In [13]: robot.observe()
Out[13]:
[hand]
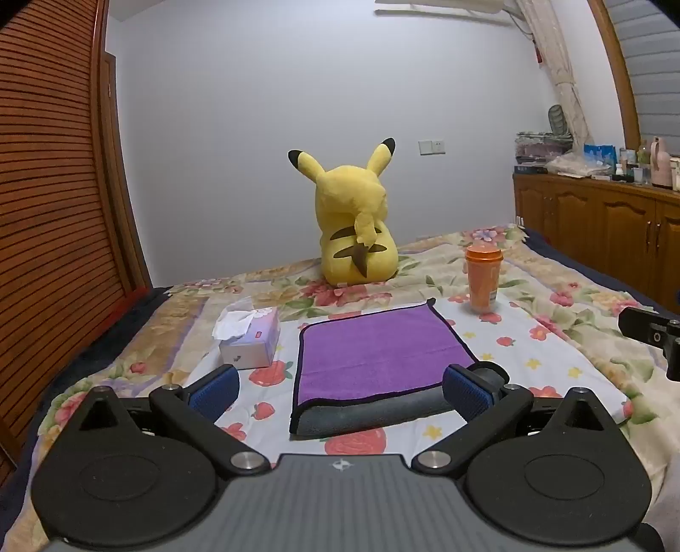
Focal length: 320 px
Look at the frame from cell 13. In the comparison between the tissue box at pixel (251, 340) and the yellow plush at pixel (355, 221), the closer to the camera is the tissue box.
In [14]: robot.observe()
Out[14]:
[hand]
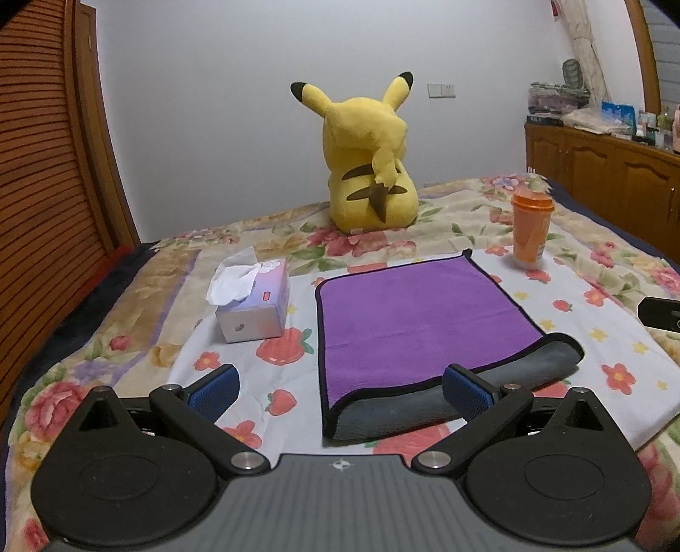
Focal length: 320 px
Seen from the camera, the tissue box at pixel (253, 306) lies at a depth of 16.4 inches.
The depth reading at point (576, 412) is 3.0 inches.
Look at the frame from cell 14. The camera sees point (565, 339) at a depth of 11.7 inches.
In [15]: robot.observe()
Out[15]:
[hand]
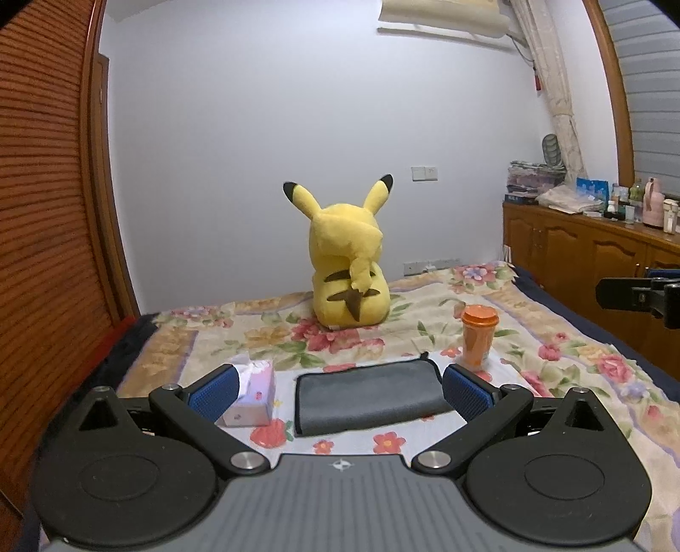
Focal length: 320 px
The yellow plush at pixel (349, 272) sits 35.4 inches from the camera.
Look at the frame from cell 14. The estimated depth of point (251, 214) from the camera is 68.2 inches.
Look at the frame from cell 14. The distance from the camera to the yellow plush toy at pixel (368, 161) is 28.5 inches.
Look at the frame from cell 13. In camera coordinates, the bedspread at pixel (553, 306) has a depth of 24.0 inches.
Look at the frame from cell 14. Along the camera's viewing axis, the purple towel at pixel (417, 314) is 17.1 inches out.
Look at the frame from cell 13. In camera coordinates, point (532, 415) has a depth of 3.2 inches.
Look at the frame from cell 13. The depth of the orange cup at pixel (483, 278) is 23.3 inches.
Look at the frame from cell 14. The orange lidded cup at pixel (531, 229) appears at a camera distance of 18.2 inches.
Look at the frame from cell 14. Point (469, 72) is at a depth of 55.4 inches.
